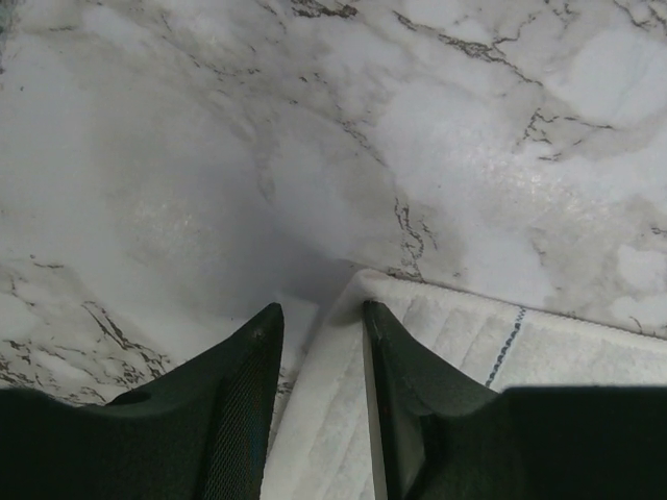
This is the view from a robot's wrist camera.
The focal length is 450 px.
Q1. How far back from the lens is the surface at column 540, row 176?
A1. 5.5 inches

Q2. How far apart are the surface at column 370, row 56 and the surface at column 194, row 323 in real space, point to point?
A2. 3.9 inches

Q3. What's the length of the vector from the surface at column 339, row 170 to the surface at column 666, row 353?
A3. 5.9 inches

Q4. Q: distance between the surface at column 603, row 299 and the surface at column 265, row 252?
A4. 4.8 inches

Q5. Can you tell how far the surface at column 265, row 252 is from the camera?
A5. 5.6 inches

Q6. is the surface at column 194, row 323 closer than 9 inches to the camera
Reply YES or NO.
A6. YES

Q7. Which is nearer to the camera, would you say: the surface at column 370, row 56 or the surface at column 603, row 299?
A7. The surface at column 370, row 56

